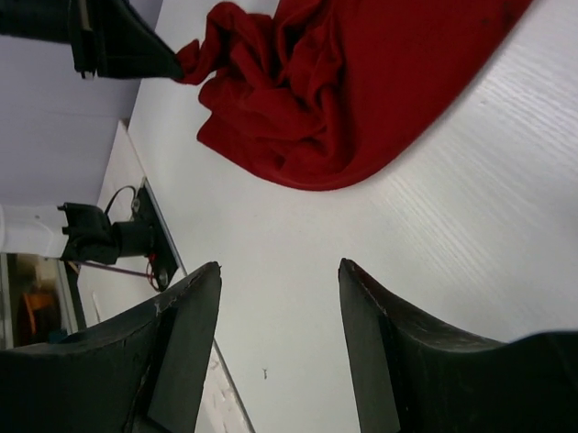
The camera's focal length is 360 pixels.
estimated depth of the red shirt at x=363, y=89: 0.29 m.
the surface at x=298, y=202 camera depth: 0.37 m.
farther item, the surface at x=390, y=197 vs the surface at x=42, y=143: The surface at x=42, y=143.
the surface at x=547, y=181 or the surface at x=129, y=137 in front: The surface at x=547, y=181.
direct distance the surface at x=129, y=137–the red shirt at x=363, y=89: 0.59 m.
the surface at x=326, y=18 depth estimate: 0.32 m.
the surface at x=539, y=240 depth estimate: 0.21 m.
